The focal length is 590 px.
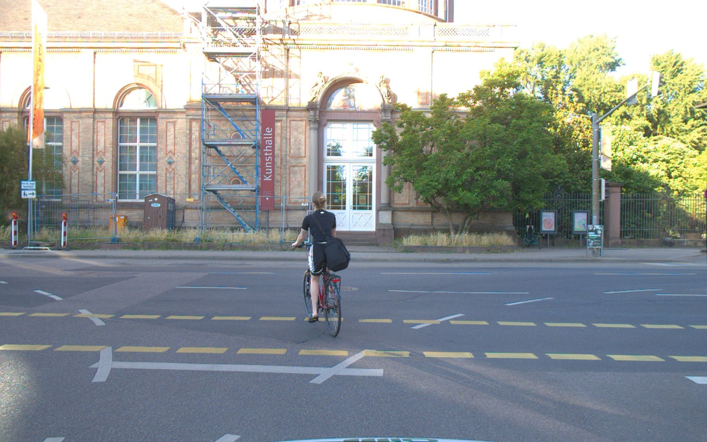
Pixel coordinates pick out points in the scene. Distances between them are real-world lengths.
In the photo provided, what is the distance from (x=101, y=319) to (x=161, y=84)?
23.9 metres

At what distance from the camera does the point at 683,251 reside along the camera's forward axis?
2723 cm

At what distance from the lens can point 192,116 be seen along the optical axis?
29430 mm

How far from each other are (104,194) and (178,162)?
563 cm

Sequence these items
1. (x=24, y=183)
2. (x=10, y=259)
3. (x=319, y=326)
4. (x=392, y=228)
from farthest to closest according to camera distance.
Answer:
(x=392, y=228)
(x=24, y=183)
(x=10, y=259)
(x=319, y=326)

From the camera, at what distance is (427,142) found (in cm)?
2752

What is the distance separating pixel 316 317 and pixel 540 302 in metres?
4.40

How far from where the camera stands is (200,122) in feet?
96.8

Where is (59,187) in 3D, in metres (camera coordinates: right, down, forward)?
(-13.79, -1.32, 27.38)

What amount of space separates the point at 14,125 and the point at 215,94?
459 inches

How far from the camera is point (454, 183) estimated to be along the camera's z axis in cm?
2469

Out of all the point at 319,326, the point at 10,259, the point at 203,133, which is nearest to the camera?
the point at 319,326

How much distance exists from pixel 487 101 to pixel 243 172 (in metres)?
12.2

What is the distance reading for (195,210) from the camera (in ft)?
96.6

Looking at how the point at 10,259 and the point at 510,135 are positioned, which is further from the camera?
the point at 510,135

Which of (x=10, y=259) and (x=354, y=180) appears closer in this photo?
(x=10, y=259)

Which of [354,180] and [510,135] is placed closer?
[510,135]

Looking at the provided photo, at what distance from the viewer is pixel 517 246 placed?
29.0 meters

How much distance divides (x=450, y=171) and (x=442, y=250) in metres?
3.22

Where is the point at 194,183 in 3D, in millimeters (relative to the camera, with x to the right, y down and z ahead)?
(-8139, -1603, 29471)

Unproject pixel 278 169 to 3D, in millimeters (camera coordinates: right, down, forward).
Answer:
(-4025, -2268, 29514)

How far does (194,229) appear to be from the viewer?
95.9 feet

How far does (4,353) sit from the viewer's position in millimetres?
6574
